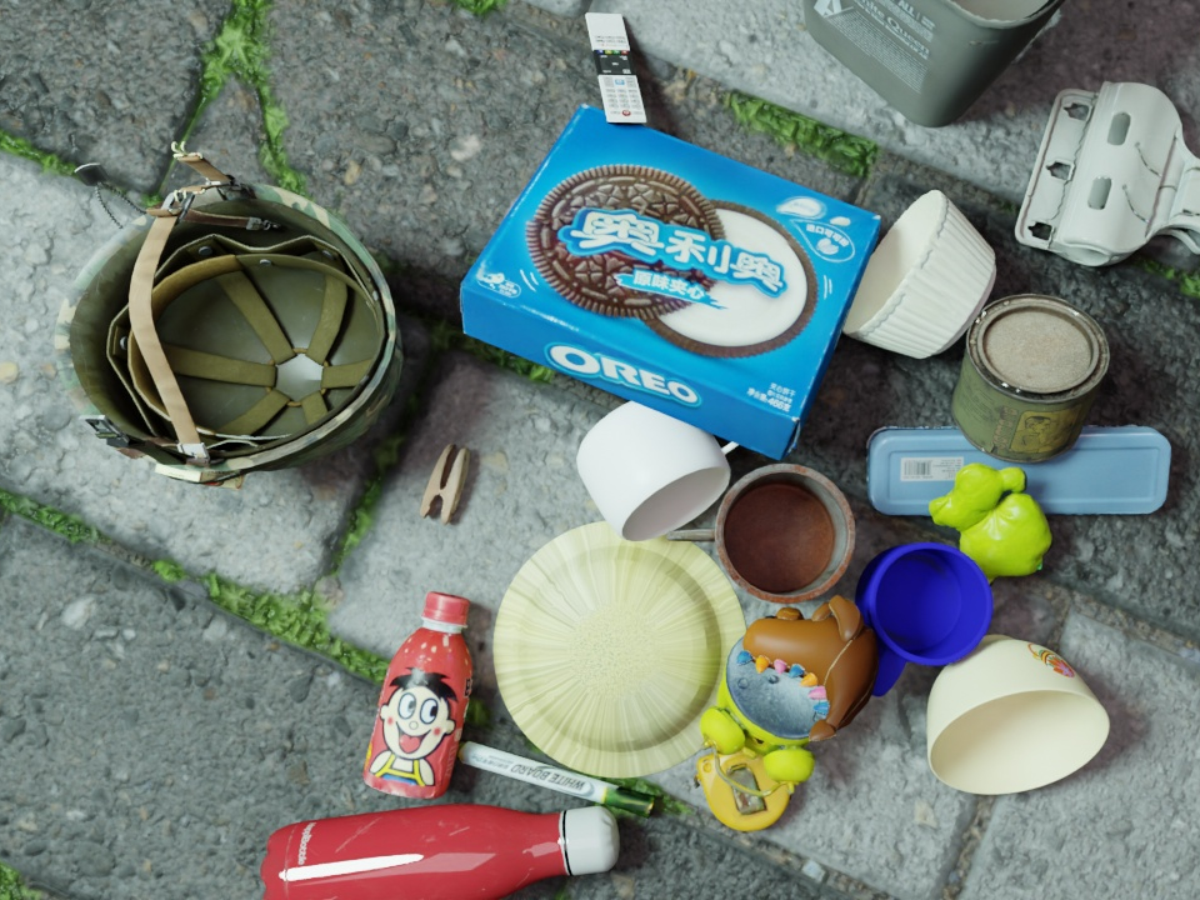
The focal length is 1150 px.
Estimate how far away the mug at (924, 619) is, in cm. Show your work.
Edges: (885, 550), (885, 694)
Physical span ≈ 9.8 cm
Span in pixels = 694 - 550 = 144 px
Depth = focal length × physical span / span in pixels = 1150 × 9.8 / 144 = 78.3 cm
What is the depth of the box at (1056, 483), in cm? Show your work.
Edges: (867, 471), (1169, 469)
Physical span ≈ 21.7 cm
Span in pixels = √((1169 - 867)² + (471 - 469)²) = 302 px
Depth = focal length × physical span / span in pixels = 1150 × 21.7 / 302 = 82.6 cm
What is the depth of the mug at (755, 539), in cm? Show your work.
Edges: (726, 492), (842, 575)
Physical span ≈ 9.8 cm
Span in pixels = √((842 - 726)² + (575 - 492)²) = 143 px
Depth = focal length × physical span / span in pixels = 1150 × 9.8 / 143 = 78.8 cm
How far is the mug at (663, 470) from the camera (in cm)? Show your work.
Edges: (605, 520), (712, 435)
Physical span ≈ 9.4 cm
Span in pixels = √((712 - 605)² + (520 - 435)²) = 137 px
Depth = focal length × physical span / span in pixels = 1150 × 9.4 / 137 = 78.9 cm
